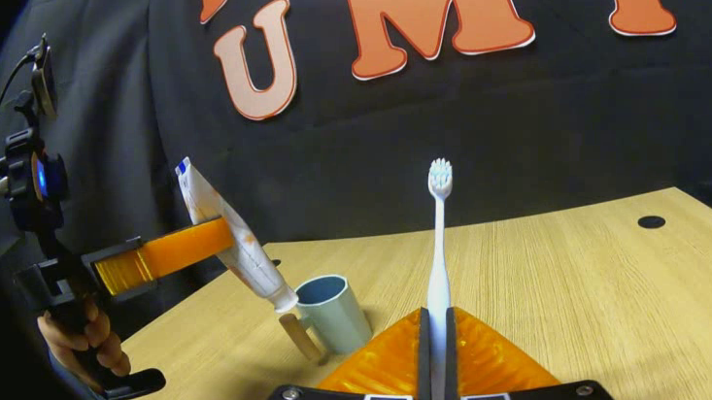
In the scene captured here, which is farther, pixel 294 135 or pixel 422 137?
pixel 294 135

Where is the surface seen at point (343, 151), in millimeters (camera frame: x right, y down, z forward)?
(-31, -124, 711)

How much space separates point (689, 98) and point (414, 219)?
712 mm

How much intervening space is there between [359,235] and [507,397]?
0.762 metres

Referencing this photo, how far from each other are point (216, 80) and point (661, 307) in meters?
1.114

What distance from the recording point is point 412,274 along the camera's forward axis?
0.581 metres

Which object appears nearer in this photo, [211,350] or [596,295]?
[596,295]

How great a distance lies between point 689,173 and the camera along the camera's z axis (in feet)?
1.222

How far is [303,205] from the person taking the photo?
33.43 inches

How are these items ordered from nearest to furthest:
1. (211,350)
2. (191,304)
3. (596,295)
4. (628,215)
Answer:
(596,295)
(628,215)
(211,350)
(191,304)

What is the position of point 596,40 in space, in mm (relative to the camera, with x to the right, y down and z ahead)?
(416, -332, 361)

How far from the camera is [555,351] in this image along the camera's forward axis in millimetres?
267

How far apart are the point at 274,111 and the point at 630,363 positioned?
0.868 meters

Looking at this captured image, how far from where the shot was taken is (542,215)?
1.902 ft

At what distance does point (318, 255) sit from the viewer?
804 millimetres

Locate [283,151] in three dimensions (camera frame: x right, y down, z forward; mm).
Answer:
(-194, -137, 789)

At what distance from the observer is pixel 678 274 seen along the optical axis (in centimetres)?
24.1

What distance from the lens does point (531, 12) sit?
0.393 m

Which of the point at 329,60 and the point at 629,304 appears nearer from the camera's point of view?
the point at 629,304

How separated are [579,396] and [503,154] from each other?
1.905 ft

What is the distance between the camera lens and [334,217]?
32.46 inches

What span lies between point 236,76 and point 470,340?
86.3 centimetres

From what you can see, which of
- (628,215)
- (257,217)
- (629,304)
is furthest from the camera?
(257,217)
